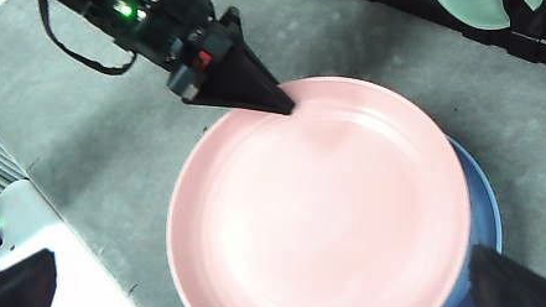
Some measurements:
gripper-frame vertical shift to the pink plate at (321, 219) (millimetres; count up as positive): -124
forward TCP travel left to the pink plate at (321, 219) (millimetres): 231
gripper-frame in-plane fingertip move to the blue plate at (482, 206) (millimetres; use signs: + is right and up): [144, -107]
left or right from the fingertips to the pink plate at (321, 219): right
